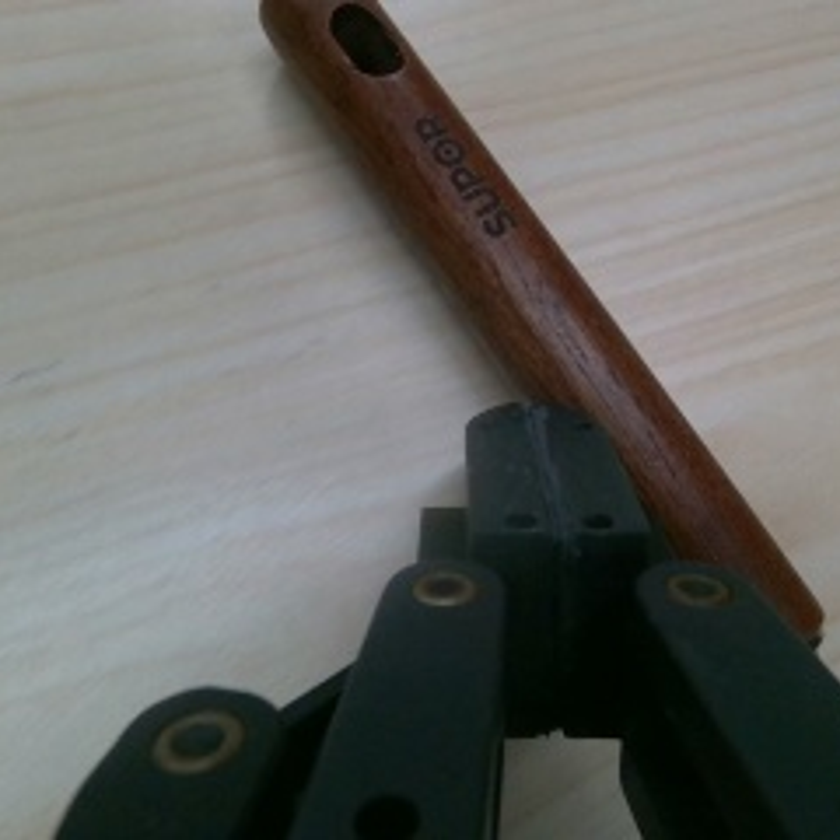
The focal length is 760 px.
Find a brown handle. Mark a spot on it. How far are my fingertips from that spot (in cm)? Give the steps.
Where the fingertips would meet: at (520, 470), depth ≈ 11.4 cm
Brown handle: at (551, 330), depth ≈ 9.2 cm
Forward = object depth - fingertip depth = 9.2 - 11.4 = -2.2 cm
Right of the fingertips ≈ 0.2 cm
Down from the fingertips ≈ -1.8 cm
Straight-line distance = sqrt(forward^2 + right^2 + down^2) = sqrt((-2.2)^2 + 0.2^2 + (-1.8)^2) = 2.8 cm
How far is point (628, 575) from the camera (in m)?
0.07
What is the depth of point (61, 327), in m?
0.12
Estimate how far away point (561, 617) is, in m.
0.07
